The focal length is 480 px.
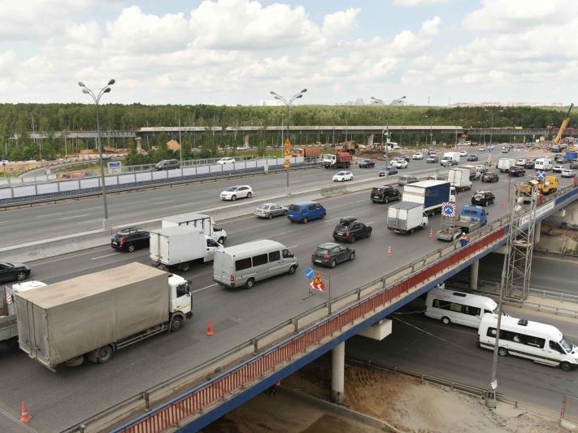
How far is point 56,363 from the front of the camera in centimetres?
1481

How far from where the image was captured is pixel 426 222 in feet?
126

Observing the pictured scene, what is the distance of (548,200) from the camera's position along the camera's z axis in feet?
164

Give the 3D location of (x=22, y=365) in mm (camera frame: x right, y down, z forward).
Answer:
(-8946, 4991, 16056)

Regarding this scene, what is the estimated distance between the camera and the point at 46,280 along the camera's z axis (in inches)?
996

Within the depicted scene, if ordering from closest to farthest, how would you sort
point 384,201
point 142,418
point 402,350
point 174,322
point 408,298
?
point 142,418 < point 174,322 < point 408,298 < point 402,350 < point 384,201

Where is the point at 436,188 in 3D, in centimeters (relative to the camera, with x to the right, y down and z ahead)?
(1283, -248, 4212)

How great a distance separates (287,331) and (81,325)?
712cm

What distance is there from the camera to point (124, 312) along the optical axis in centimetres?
1660

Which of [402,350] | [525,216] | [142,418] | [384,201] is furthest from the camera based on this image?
[384,201]

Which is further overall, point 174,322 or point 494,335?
point 494,335

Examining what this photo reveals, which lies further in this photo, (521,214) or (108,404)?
(521,214)

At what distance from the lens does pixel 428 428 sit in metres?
20.9

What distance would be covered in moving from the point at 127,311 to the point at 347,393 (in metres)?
11.8

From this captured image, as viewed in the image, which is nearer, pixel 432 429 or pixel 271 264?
pixel 432 429

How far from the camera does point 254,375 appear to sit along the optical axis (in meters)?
15.0

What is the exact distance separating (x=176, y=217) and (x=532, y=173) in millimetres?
68713

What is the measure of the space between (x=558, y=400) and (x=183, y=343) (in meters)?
17.8

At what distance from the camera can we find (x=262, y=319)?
772 inches

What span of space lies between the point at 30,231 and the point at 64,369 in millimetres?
25536

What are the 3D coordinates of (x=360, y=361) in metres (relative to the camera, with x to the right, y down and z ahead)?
(3.91, 7.96, 26.37)

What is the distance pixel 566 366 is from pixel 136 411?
22638 millimetres

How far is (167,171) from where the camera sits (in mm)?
64724
